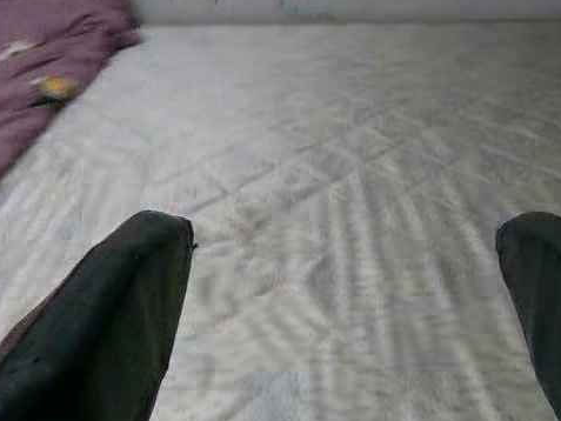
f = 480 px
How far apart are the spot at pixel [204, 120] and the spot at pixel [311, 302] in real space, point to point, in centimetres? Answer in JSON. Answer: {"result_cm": 47.9}
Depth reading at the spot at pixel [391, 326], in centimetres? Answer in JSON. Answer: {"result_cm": 52.0}
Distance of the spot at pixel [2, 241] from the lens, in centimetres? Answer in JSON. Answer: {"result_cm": 66.6}
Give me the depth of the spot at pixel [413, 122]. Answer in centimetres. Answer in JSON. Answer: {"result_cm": 86.9}
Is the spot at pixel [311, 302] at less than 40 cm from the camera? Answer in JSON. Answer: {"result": false}
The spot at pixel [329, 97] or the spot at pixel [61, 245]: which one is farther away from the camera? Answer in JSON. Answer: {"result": "spot at pixel [329, 97]"}
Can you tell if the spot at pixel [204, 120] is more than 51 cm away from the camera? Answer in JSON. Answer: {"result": true}
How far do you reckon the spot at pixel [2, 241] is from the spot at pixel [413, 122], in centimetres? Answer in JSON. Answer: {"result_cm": 67.9}
